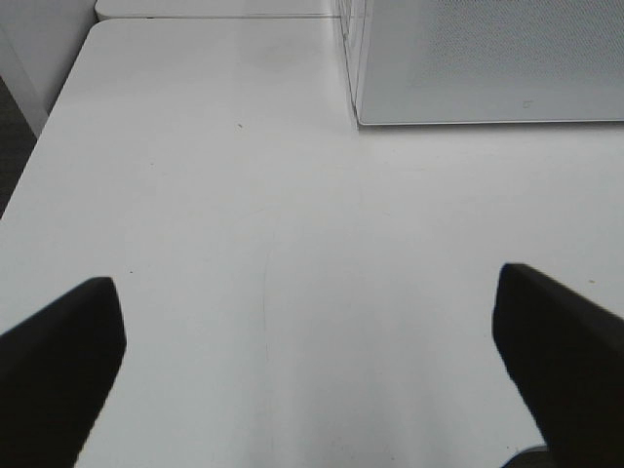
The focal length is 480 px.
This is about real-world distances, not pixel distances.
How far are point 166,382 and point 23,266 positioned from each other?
17.5 centimetres

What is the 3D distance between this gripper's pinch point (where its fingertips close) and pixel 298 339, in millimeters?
266

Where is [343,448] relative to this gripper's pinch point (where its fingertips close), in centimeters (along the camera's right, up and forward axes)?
(2.3, -12.7, 20.6)

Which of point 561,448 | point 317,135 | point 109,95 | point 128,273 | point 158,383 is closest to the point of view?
point 561,448

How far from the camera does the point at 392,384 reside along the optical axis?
1.166ft

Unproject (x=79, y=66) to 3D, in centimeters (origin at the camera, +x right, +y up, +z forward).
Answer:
(-29.5, 18.7, 62.2)

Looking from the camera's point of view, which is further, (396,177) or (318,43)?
(318,43)

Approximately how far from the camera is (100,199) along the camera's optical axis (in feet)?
1.552

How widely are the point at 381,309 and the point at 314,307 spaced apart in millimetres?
55

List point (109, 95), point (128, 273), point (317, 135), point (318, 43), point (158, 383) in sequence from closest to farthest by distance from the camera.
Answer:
point (158, 383) → point (128, 273) → point (317, 135) → point (109, 95) → point (318, 43)

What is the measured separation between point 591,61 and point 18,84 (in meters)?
0.600

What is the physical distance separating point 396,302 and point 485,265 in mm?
90

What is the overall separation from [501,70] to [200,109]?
0.330m

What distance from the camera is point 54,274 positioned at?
41.6 cm

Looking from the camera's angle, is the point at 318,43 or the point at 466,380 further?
the point at 318,43

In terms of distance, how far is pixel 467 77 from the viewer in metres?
0.483

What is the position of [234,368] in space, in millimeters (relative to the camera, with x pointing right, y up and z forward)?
(-57, -117, 363)

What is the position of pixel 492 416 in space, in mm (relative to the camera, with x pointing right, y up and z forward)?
(128, -144, 342)

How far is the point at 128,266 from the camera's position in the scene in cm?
42.2

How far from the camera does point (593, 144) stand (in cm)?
52.7

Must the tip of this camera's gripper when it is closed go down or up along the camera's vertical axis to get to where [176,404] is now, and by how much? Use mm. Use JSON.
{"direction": "down", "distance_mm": 105}

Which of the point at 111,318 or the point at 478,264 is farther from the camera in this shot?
the point at 478,264

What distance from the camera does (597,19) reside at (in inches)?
17.30

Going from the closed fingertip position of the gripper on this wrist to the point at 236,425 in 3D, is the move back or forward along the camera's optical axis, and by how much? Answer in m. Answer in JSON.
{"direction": "forward", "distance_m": 0.215}

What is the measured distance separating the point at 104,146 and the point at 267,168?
7.10 inches

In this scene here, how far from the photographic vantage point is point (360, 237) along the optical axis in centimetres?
44.4

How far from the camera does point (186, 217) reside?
18.06 inches
